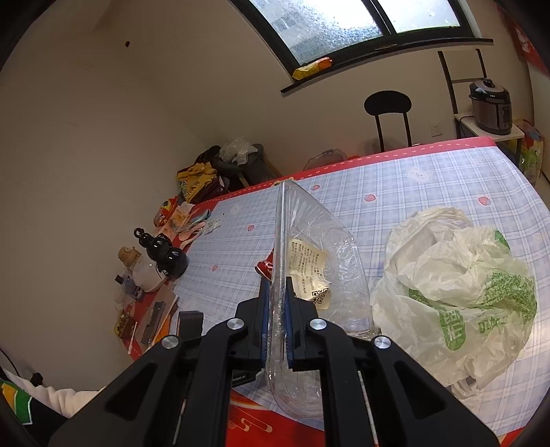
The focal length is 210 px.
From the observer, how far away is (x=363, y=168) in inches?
20.66

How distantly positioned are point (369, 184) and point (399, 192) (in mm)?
86

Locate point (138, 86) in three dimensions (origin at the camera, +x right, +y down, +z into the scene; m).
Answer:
(-0.983, -1.028, 1.033)

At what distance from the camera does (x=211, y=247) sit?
699 mm

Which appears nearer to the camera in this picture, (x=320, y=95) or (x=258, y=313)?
(x=258, y=313)

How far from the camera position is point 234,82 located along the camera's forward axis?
111.7 cm

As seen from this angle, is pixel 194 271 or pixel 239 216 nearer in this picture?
pixel 194 271

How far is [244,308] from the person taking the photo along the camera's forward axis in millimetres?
94

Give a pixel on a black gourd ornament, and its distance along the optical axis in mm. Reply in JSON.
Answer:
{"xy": [162, 254], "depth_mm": 644}

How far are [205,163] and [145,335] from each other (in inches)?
42.99

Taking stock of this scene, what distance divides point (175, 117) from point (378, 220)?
1573mm

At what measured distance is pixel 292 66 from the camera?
103.9 cm

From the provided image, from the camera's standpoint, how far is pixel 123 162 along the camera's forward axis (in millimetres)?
962

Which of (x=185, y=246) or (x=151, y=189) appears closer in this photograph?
(x=185, y=246)

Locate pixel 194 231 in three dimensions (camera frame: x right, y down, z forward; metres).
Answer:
(-0.339, 0.013, 0.858)

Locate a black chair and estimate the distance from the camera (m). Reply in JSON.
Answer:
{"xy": [388, 110], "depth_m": 0.769}

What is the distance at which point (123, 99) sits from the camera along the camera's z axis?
37.23 inches

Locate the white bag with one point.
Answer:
(457, 282)

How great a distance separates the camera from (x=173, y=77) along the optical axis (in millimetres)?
1116

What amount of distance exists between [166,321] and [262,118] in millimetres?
1281

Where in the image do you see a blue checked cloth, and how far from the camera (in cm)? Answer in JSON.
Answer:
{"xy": [395, 182], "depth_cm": 42.7}

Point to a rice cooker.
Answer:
(492, 103)

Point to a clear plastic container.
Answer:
(309, 248)
